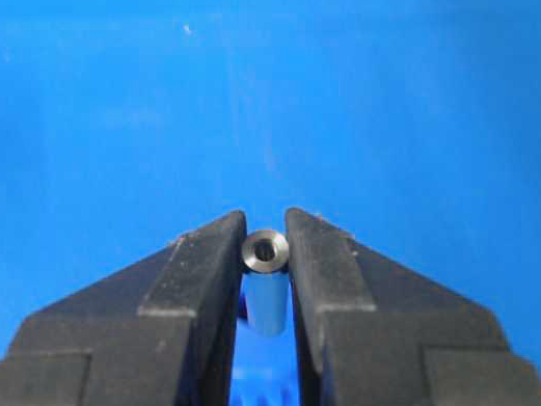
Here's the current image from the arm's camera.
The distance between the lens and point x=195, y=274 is 11.0cm.
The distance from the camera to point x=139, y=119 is 33.2cm.
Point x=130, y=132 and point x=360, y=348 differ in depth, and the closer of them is point x=360, y=348.
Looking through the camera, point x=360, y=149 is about 33.0cm away.
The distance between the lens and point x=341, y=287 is 10.4cm.
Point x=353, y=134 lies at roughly 33.5cm from the camera.
